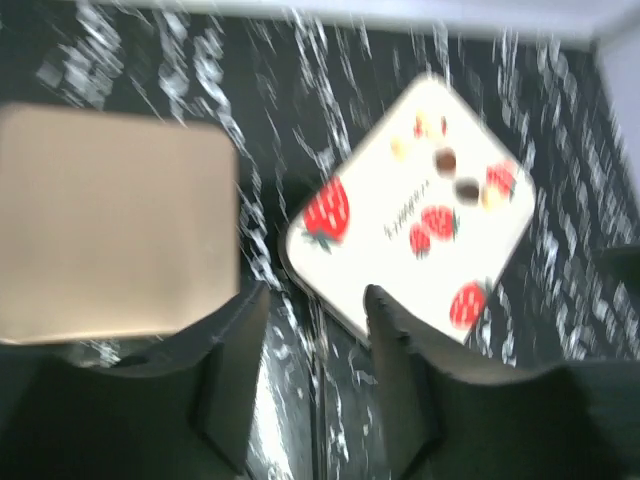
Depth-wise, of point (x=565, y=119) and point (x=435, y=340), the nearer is point (x=435, y=340).
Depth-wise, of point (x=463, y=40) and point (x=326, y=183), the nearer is point (x=326, y=183).
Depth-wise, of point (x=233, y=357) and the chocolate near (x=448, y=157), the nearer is point (x=233, y=357).
